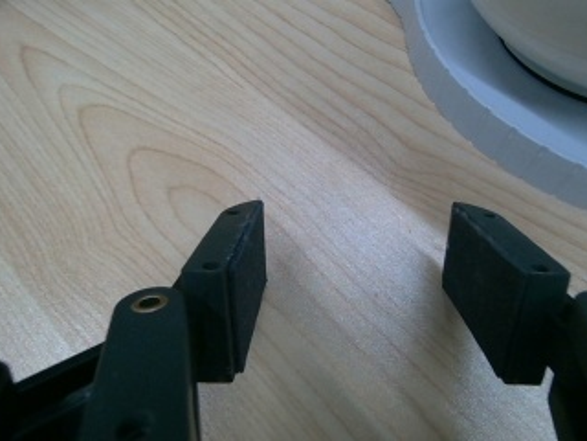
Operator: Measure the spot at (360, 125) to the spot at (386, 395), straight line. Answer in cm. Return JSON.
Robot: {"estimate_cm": 8.4}
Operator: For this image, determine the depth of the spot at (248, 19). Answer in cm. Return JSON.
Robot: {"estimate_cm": 16.5}
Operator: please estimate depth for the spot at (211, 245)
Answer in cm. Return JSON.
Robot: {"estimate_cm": 7.6}
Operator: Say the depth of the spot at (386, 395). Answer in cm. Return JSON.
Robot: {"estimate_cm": 9.2}
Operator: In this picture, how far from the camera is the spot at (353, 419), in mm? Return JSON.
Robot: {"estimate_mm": 90}
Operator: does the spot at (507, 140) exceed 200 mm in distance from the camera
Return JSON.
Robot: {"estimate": false}
